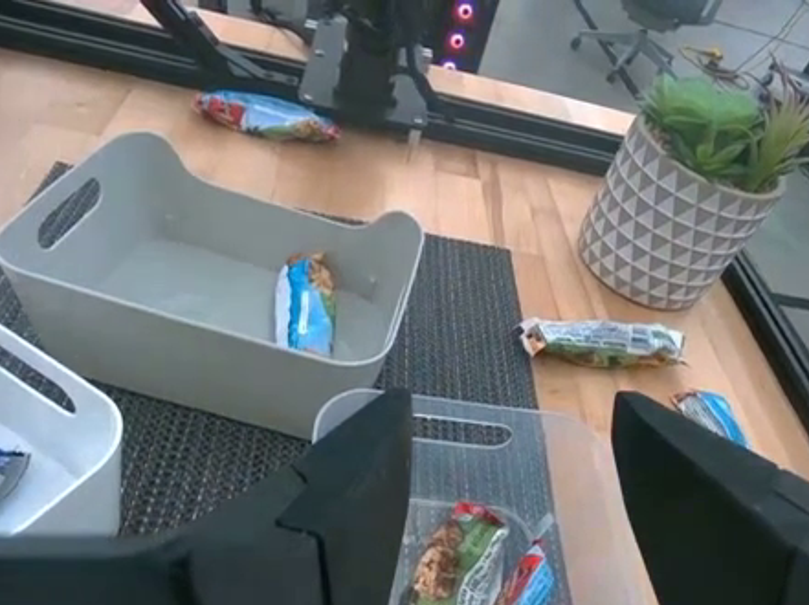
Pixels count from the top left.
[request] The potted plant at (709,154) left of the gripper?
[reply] No
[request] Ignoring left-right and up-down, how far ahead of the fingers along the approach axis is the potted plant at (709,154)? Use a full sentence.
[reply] The axial distance from the jaws to the potted plant at (709,154) is 363 millimeters.
